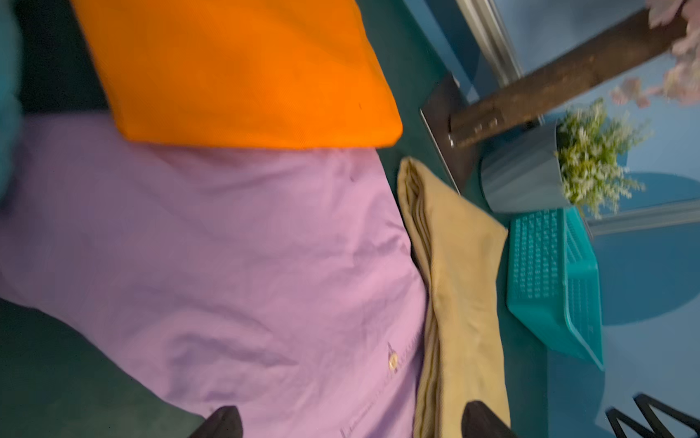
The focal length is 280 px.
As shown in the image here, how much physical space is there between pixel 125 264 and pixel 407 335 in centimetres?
22.1

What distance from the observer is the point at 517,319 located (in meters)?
0.520

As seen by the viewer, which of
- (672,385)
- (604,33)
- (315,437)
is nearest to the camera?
(315,437)

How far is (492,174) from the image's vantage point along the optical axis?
464 mm

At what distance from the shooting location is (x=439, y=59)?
0.439 m

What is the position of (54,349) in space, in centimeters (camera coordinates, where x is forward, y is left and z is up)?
(13.3, 14.3, -5.9)

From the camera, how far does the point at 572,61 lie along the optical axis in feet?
0.989

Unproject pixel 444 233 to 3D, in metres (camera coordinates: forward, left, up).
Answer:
(0.335, -0.116, -0.018)

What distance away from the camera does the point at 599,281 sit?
68.2cm

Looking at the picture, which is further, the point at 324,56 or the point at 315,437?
the point at 324,56

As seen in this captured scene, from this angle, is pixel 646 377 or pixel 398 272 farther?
pixel 646 377

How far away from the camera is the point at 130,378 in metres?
0.149

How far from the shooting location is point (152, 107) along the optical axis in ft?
0.484

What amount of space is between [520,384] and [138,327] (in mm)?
606

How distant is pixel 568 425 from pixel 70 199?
0.925 m

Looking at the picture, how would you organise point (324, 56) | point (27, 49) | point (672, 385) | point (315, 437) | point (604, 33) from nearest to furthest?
point (27, 49)
point (315, 437)
point (324, 56)
point (604, 33)
point (672, 385)

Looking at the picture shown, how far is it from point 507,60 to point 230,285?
0.488 m

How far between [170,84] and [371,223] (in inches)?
6.93

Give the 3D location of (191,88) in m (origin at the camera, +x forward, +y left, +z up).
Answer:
(0.161, 0.089, 0.068)

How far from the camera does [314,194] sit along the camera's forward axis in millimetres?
226

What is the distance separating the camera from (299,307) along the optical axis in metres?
0.199

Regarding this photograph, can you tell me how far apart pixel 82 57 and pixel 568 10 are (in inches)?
20.72
